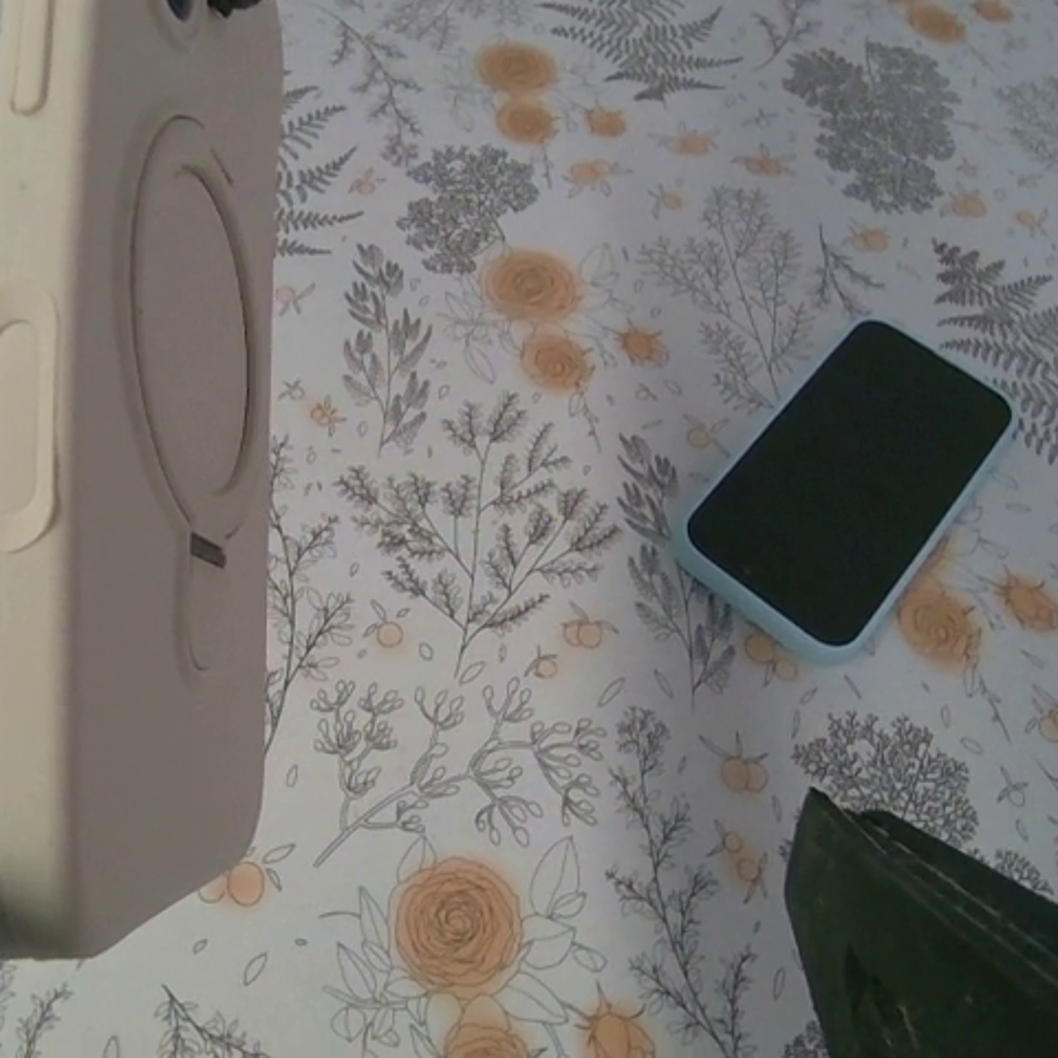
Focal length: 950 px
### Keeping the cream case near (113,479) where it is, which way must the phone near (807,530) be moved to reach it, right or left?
Left

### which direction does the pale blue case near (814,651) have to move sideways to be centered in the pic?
Left

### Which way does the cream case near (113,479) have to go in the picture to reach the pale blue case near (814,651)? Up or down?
Down

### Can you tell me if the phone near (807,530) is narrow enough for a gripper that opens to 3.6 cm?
No

